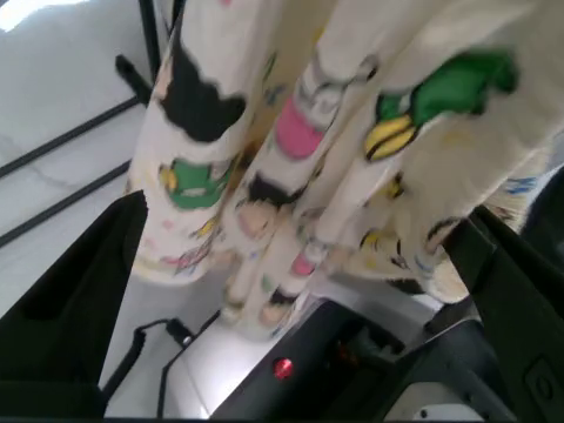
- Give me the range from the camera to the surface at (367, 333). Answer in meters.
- 0.614 m.
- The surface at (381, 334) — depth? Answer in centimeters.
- 60.7 cm.
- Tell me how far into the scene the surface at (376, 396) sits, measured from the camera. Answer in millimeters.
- 379 mm.
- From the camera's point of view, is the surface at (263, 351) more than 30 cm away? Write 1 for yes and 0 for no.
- 1
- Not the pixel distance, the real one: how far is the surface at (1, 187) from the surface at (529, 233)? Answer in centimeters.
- 97.3 cm.
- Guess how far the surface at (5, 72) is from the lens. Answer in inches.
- 36.0 in.
